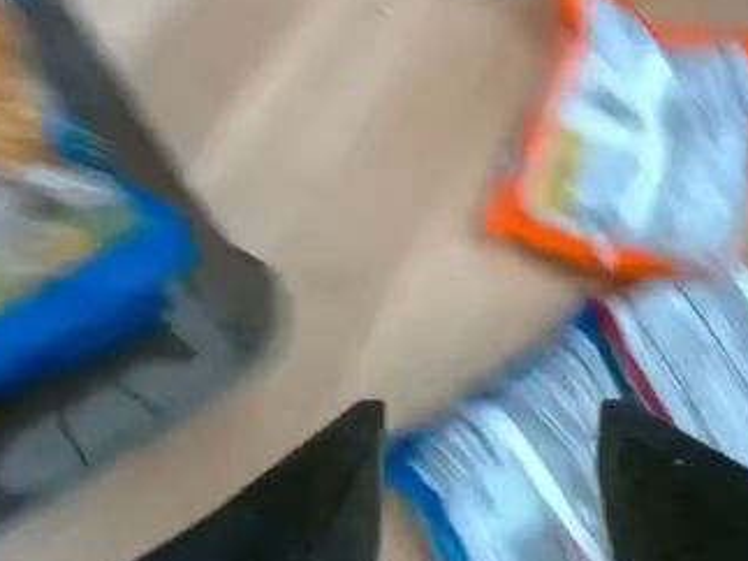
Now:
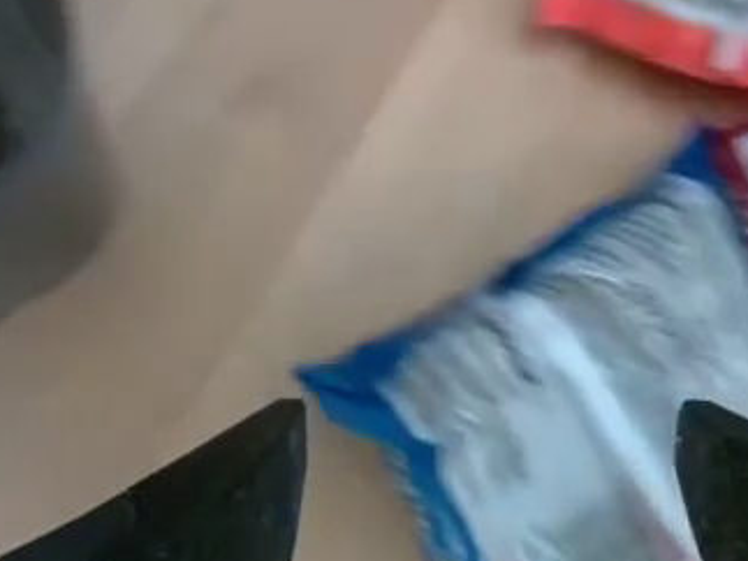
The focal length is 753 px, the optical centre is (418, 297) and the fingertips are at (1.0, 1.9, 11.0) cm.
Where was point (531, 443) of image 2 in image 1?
[495, 491]
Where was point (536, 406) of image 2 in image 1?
[497, 469]
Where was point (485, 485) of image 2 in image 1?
[470, 516]
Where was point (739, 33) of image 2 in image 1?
[608, 242]
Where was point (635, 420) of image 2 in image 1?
[554, 477]
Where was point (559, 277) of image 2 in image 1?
[506, 392]
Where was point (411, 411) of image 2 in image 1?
[427, 475]
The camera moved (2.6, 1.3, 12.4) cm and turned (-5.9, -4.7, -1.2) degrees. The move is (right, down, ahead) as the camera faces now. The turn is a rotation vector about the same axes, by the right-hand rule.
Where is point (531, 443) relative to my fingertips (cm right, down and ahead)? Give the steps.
In image 1: (495, 491)
Lens distortion: small
Without the rotation = (495, 491) rotated by (5.9, 4.7, 1.2) degrees = (553, 414)
Parallax in y = 414 − 443 = -29 px
Pixels from centre = 414 − 297 = 117 px
Depth = (focal length × move down − pixels from centre × move ahead) ÷ parallax = (753 × 1.3 − 117 × 12.4) ÷ (-29) = (978.9 − 1450.8) ÷ (-29) = -471.9 ÷ (-29) = 16.3 cm
Right of the camera = (x − centre x) × depth ÷ focal length = (531 − 418) × 16.3 ÷ 753 = 2.4 cm
Down from the camera = (y − centre y) × depth ÷ focal length = (443 − 297) × 16.3 ÷ 753 = 3.2 cm
Offset = (right, down, depth) − fingertips = (2.4, 3.2, 16.3) − (1.0, 1.9, 11.0) = (1.4, 1.3, 5.3) cm
Between the fingers? no
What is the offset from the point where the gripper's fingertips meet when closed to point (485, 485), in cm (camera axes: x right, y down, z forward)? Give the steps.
In image 1: (470, 516)
Lens distortion: small
Without the rotation = (470, 516) rotated by (5.9, 4.7, 1.2) degrees = (527, 437)
Parallax in y = 437 − 485 = -48 px
Pixels from centre = 437 − 297 = 140 px
Depth = (focal length × move down − pixels from centre × move ahead) ÷ parallax = (753 × 1.3 − 140 × 12.4) ÷ (-48) = (978.9 − 1736) ÷ (-48) = -757.1 ÷ (-48) = 15.8 cm
Right of the camera = (x − centre x) × depth ÷ focal length = (485 − 418) × 15.8 ÷ 753 = 1.4 cm
Down from the camera = (y − centre y) × depth ÷ focal length = (485 − 297) × 15.8 ÷ 753 = 3.9 cm
Offset = (right, down, depth) − fingertips = (1.4, 3.9, 15.8) − (1.0, 1.9, 11.0) = (0.4, 2.0, 4.8) cm
Between the fingers? no
